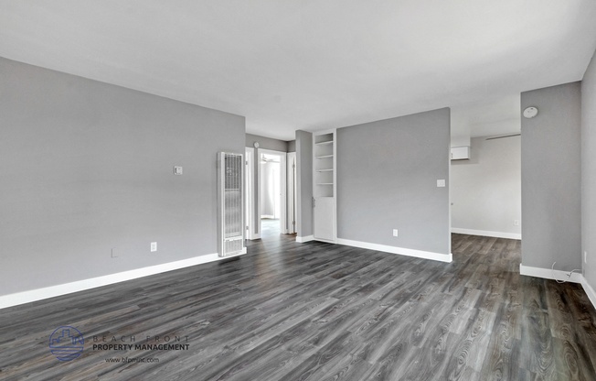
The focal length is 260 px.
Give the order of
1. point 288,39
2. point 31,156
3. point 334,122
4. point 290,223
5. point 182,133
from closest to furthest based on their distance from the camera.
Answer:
point 288,39 → point 31,156 → point 182,133 → point 334,122 → point 290,223

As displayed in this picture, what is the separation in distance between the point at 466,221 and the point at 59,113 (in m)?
8.05

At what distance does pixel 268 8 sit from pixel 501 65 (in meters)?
2.52

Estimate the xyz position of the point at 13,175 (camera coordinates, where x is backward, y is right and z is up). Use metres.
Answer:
(-2.60, -2.82, 0.15)

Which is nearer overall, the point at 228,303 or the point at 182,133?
the point at 228,303

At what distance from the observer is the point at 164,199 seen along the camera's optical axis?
3.65 meters

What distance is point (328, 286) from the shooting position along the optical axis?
3.11m

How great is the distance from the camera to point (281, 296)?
282 cm

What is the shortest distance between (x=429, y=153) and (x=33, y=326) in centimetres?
519

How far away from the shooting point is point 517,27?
2107 millimetres

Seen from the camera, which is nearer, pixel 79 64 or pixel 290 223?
pixel 79 64

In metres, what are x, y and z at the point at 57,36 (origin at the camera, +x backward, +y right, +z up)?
(-2.23, -2.05, 1.31)

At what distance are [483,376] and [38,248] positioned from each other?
4.01 metres

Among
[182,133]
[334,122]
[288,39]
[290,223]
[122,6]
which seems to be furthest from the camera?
[290,223]

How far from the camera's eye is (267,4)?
1846 mm

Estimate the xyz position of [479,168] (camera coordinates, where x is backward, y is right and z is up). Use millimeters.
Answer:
(-6480, 4483, 531)

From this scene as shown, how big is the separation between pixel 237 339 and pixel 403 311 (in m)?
1.53

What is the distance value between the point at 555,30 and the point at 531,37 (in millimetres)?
146

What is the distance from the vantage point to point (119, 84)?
3.25m

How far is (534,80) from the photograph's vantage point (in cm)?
313

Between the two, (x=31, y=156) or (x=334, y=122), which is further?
(x=334, y=122)

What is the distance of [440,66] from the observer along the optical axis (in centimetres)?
279

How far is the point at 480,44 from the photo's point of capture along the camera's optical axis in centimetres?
237
